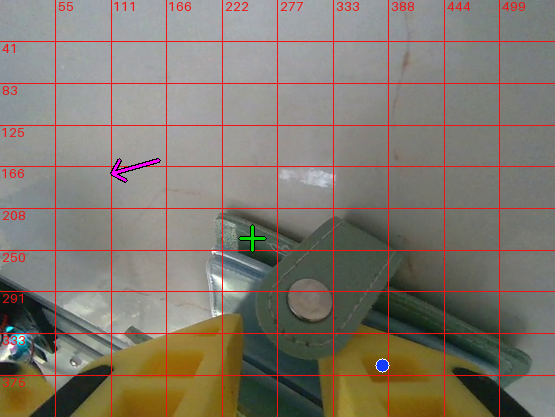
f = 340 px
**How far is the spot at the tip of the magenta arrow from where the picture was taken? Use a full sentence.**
The distance between the lens and the spot at the tip of the magenta arrow is 0.155m.

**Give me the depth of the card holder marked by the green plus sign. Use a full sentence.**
The depth of the card holder marked by the green plus sign is 0.114m.

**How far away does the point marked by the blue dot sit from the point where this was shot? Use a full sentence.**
The z-distance from the camera to the point marked by the blue dot is 0.071m.

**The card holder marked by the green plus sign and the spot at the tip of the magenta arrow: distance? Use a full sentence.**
In the real scene, the card holder marked by the green plus sign and the spot at the tip of the magenta arrow are separated by 0.082m, point to point.

